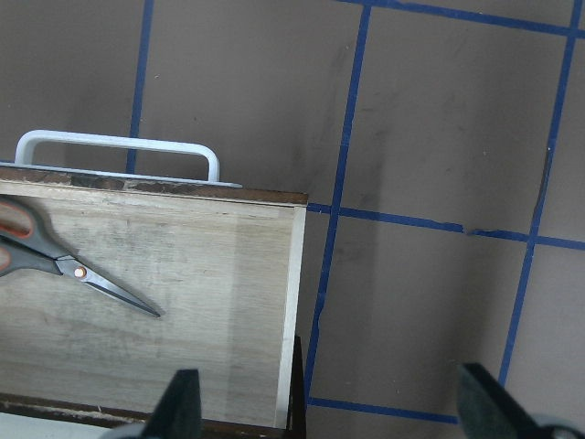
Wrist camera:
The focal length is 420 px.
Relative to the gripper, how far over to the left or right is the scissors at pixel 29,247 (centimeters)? 24.9 cm left, roughly.
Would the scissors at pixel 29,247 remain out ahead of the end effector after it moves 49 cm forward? nope
